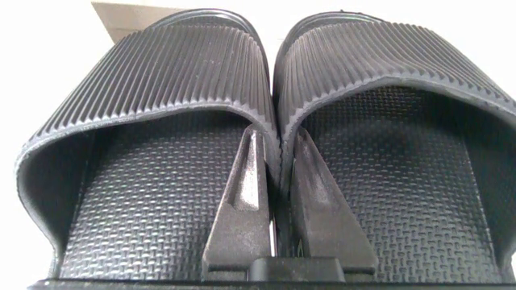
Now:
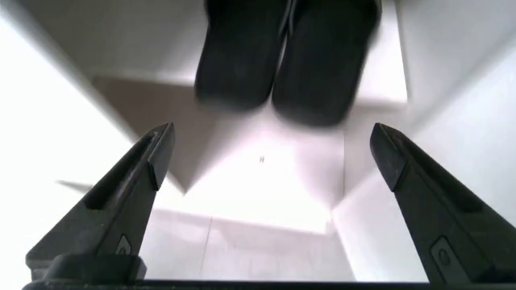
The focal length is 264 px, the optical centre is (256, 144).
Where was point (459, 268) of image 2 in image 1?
on the gripper
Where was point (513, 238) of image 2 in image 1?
on the gripper
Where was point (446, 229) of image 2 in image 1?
on the gripper
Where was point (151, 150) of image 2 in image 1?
on the gripper
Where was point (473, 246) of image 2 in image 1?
on the gripper
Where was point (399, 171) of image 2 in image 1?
on the gripper
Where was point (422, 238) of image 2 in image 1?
on the gripper
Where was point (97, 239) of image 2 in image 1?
on the gripper
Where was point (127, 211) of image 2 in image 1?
on the gripper
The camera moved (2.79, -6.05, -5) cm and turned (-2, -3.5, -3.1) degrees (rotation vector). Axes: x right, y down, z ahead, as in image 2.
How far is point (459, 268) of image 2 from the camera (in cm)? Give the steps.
Same point in image 1: it moves with the camera, so can't triangulate
Estimated depth: about 7.1 cm
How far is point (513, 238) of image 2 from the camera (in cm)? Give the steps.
Same point in image 1: it moves with the camera, so can't triangulate
Estimated depth: about 6.7 cm
